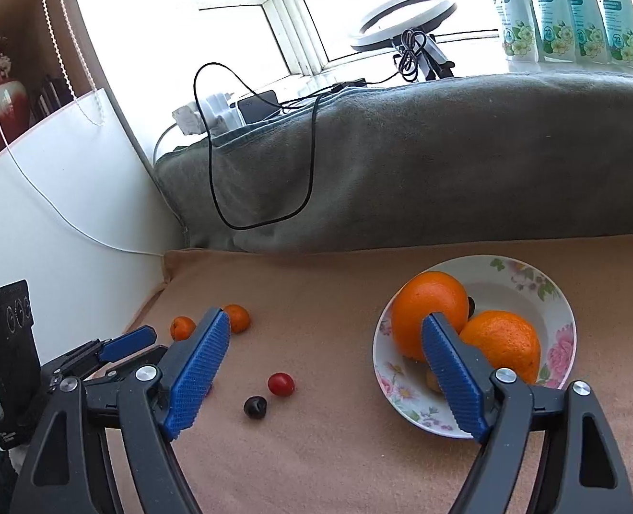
how much behind the floral plate at (556,303) is the spot at (80,263)
(Unit: metres)
0.175m
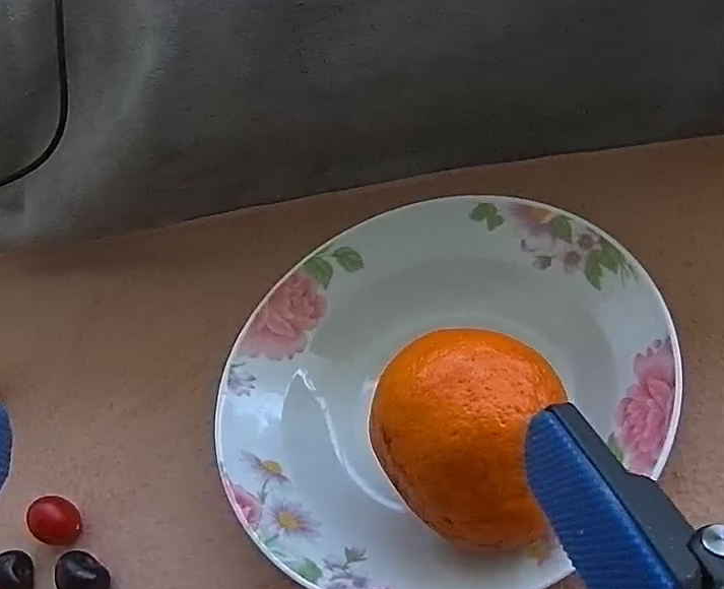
how much behind the spot at (480,507) is the spot at (580,342)
(Unit: metres)
0.068m
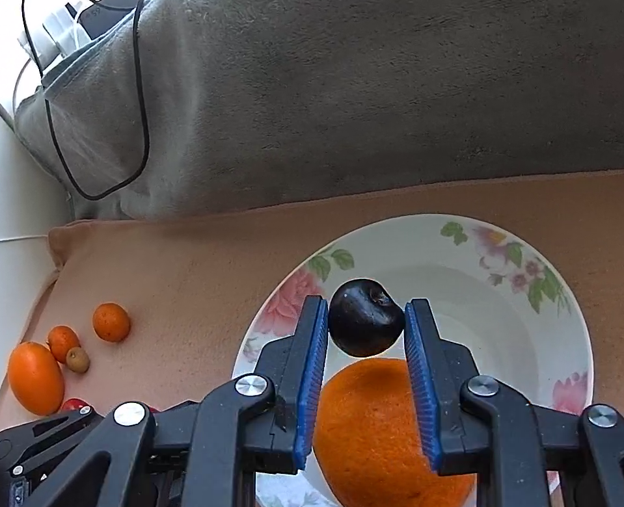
how much behind the large orange at (392,455) is the white floral plate at (548,318)
(Unit: metres)
0.039m
